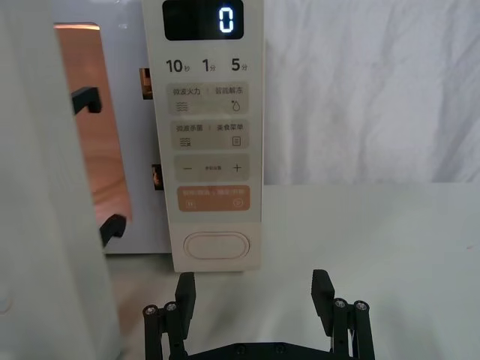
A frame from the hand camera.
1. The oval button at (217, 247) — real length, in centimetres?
About 5.8 centimetres
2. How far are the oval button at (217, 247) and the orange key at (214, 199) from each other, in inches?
About 1.9 inches
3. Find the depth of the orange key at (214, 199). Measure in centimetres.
About 24.4 centimetres
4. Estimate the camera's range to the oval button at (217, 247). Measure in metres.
About 0.262 metres
